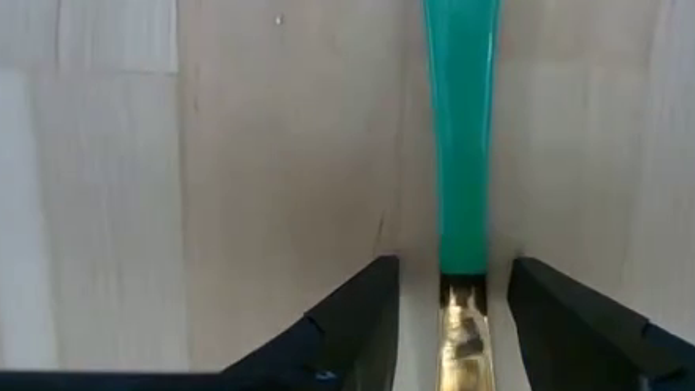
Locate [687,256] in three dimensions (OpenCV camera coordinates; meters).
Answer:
(0.063, 0.011, 0.088)

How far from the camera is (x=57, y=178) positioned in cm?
10.4

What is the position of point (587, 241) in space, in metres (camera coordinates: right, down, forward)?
(0.044, 0.008, 0.090)

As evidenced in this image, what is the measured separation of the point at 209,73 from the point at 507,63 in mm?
53

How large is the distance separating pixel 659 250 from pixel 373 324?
56 mm

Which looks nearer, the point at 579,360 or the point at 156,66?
the point at 579,360

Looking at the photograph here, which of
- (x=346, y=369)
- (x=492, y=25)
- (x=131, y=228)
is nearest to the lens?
(x=346, y=369)

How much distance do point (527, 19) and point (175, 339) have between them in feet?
0.301

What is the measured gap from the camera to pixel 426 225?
0.094 meters

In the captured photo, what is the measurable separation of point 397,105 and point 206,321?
0.057 meters

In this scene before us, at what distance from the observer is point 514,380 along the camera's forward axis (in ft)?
0.322

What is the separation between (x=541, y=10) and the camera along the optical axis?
0.084m

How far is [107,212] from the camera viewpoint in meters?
0.104

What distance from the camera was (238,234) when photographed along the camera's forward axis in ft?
0.330

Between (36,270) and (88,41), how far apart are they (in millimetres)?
48

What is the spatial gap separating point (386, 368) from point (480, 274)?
2.5 centimetres

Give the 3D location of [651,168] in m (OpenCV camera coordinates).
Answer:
(0.054, -0.005, 0.086)

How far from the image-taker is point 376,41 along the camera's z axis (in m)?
0.089

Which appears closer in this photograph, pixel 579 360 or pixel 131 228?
pixel 579 360

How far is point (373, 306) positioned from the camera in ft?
0.259

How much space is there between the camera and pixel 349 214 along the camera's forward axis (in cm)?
9.6

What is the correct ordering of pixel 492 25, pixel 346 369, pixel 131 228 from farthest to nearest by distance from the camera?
pixel 131 228
pixel 492 25
pixel 346 369

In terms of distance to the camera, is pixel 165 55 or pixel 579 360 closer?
pixel 579 360
